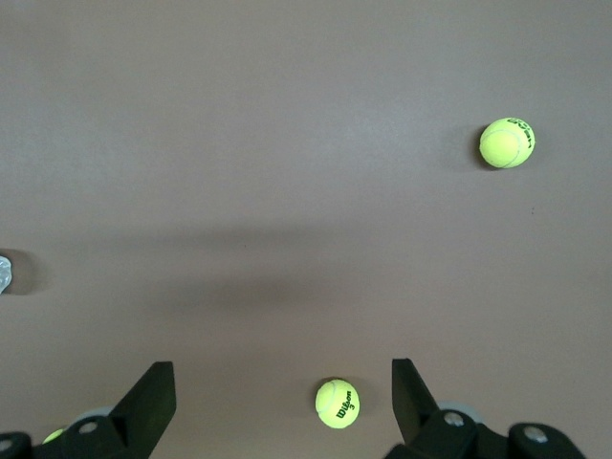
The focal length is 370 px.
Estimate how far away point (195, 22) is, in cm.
52.7
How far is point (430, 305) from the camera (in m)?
0.574
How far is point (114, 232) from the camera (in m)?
0.579
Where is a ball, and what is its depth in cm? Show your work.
Location: (337, 403)
Edge pixels: (315, 404), (360, 404)
Span in pixels = 360 - 315 = 45 px
True span ≈ 6.8 cm
Distance from the camera = focal length · true span / span in pixels = 370 · 6.8 / 45 = 55.9 cm
